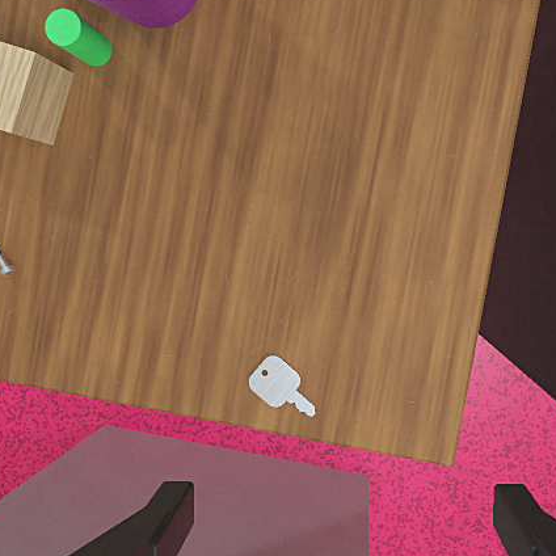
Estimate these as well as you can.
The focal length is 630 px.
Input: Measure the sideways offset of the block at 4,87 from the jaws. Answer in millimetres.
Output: left: 189 mm
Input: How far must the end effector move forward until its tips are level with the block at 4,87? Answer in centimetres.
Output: approximately 20.6 cm
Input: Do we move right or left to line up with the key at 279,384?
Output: left
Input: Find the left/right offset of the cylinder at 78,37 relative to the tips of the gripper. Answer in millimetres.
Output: left: 148 mm
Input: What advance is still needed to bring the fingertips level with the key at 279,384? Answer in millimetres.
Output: approximately 244 mm
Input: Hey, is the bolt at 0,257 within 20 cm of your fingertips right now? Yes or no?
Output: no
